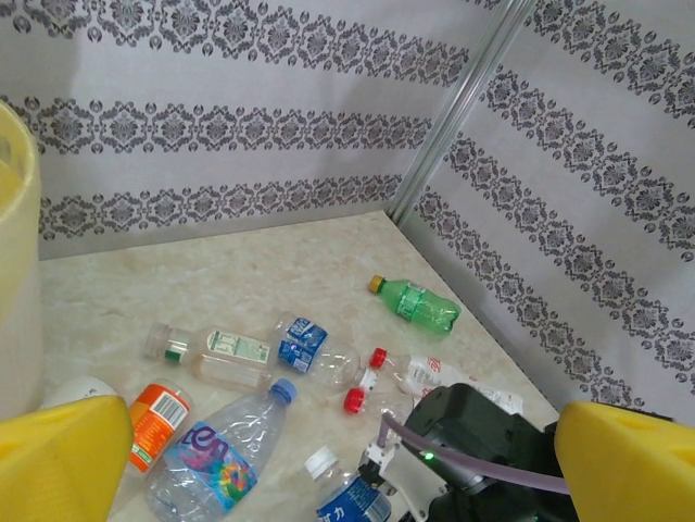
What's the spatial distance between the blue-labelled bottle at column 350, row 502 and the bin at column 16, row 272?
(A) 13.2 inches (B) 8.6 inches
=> A
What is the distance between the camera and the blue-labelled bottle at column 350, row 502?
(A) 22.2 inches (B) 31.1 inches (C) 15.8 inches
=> C
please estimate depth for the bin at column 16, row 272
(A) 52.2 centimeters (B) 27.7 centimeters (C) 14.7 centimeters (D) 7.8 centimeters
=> B
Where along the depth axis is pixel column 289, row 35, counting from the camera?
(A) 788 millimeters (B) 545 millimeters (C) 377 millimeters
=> B
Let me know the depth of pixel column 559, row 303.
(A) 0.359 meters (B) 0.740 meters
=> B
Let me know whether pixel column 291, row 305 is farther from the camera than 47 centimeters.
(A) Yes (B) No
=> A
